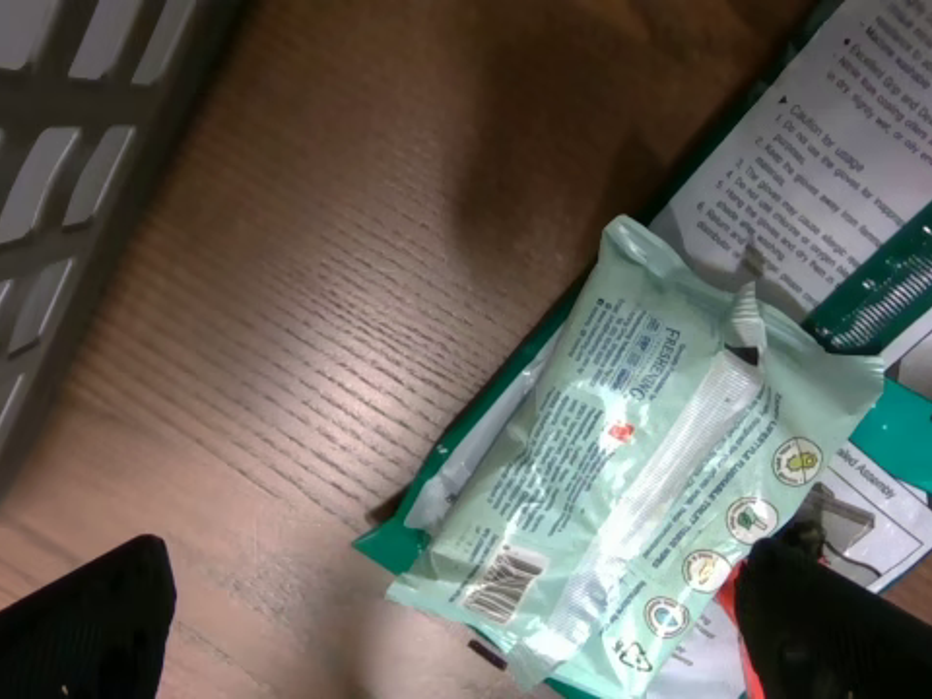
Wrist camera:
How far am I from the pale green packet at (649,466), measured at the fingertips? 89 millimetres
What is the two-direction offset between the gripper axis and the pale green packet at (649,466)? 53 millimetres right and 28 millimetres down
